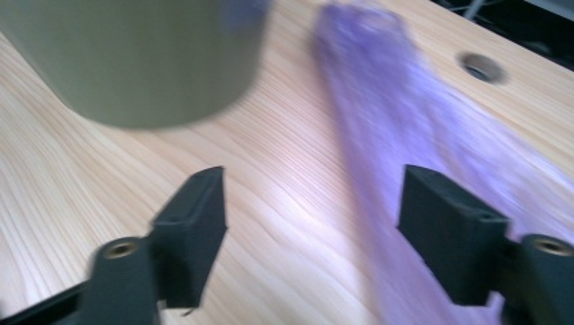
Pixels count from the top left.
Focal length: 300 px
What depth does the camera see pixel [104, 16] at? No need to be exact. Say it as you would aloud.
fourteen centimetres
Report the depth value at pixel [34, 123]. No need to be exact. Say it as you would aloud.
nineteen centimetres
what's the gap in depth from pixel [310, 267] to pixel [395, 180]
No need to be exact. Say it as you would aloud.
four centimetres
For this photo, is pixel [126, 144] or pixel [175, 222] closer to the camera?
pixel [175, 222]
In the actual world, pixel [175, 222] is how far from pixel [498, 244]? No need to be exact. Say it as you would aloud.
seven centimetres
what is distance between pixel [104, 16] and pixel [395, 180]
No need to be exact. Say it as you would aloud.
nineteen centimetres
Give me the range from the camera to pixel [498, 244]. No need to be exact. Say it as you would aloud.
seven centimetres
